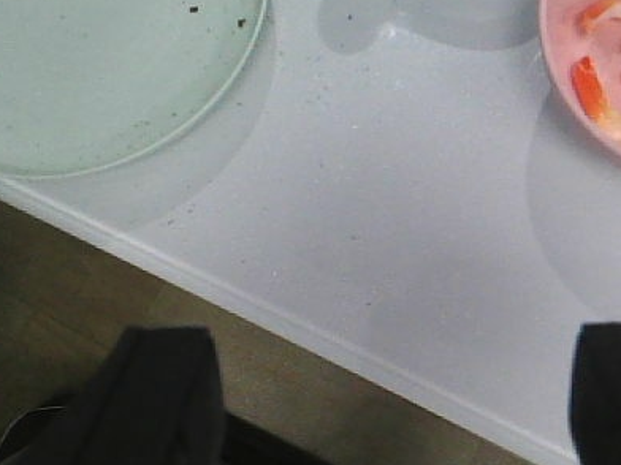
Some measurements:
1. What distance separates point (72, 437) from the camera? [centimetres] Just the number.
9.0
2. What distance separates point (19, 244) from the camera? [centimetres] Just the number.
119.3
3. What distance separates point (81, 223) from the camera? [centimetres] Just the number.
35.9
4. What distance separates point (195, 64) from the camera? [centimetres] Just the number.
36.8
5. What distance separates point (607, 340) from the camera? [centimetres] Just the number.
10.2
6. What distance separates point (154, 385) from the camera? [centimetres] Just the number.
9.9
